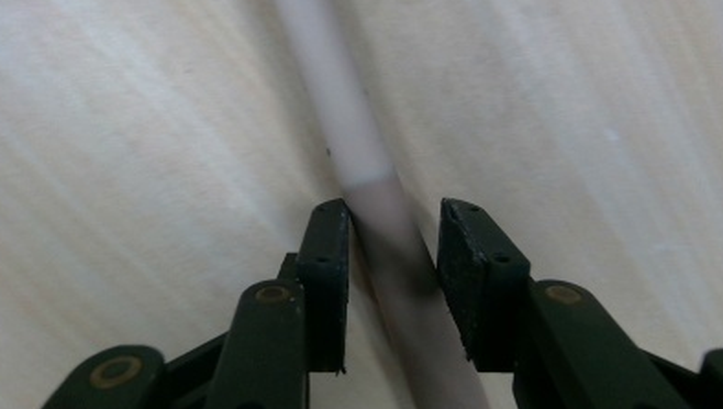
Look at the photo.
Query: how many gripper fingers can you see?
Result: there are two.
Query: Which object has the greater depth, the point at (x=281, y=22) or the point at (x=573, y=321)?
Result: The point at (x=281, y=22)
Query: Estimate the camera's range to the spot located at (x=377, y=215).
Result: 89 mm
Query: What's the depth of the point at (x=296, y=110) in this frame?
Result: 107 mm
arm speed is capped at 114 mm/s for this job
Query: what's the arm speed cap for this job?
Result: it's capped at 114 mm/s.
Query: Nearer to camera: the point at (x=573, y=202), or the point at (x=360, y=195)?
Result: The point at (x=360, y=195)
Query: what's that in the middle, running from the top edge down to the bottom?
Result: it's a long, thin stick-like thing, paler at the top and duller further down.
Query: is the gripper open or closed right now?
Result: it's partly open, with a gap between the tips.
